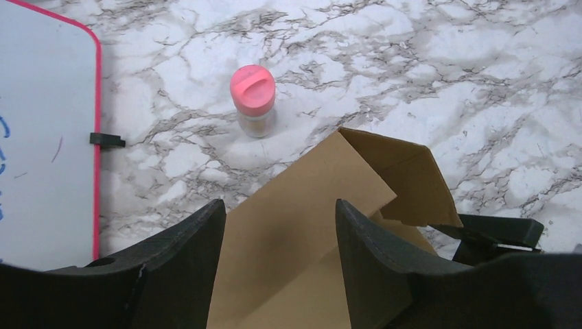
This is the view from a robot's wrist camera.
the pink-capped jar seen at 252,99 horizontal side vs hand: Left.
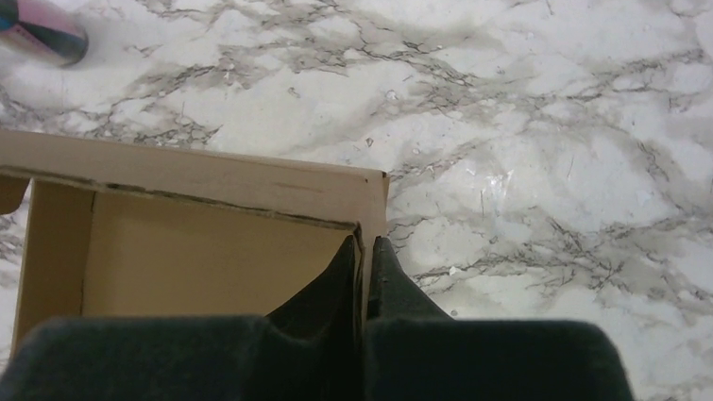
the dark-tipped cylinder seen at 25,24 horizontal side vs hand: Left.
